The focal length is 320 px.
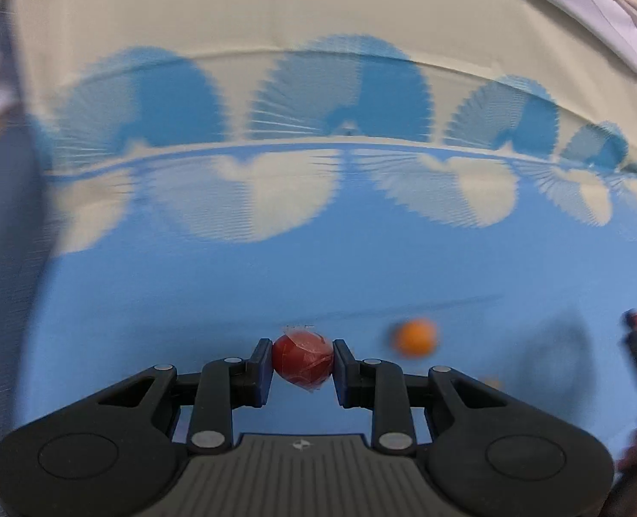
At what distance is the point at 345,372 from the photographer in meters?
0.104

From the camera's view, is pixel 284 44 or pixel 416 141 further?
pixel 416 141

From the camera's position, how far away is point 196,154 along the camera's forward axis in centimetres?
41.0

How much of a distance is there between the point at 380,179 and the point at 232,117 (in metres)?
0.217

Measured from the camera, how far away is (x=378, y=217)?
38.8 cm

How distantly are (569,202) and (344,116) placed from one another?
1.363 feet

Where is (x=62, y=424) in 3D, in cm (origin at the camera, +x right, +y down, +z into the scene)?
(-5.9, 3.8, 4.8)

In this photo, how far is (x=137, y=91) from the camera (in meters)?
0.326

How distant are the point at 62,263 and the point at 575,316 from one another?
692 millimetres

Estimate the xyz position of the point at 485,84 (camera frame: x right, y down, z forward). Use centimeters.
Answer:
(26.0, -27.0, 38.9)

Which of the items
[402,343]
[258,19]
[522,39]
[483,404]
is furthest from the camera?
[522,39]

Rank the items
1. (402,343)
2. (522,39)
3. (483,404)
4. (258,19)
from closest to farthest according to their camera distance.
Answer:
1. (483,404)
2. (402,343)
3. (258,19)
4. (522,39)

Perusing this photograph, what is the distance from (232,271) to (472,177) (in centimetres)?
37.1

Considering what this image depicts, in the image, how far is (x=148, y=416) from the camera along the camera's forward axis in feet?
0.198

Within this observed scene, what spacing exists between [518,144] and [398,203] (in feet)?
0.991

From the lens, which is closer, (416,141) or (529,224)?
(529,224)

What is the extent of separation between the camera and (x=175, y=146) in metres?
0.396

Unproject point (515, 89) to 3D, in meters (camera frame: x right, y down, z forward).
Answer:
(0.324, -0.277, 0.393)

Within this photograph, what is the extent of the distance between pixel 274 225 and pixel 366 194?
4.97 inches

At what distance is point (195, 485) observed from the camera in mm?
43

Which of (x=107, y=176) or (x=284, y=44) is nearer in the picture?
(x=284, y=44)

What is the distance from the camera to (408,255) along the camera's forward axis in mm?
358

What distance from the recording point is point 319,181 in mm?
415
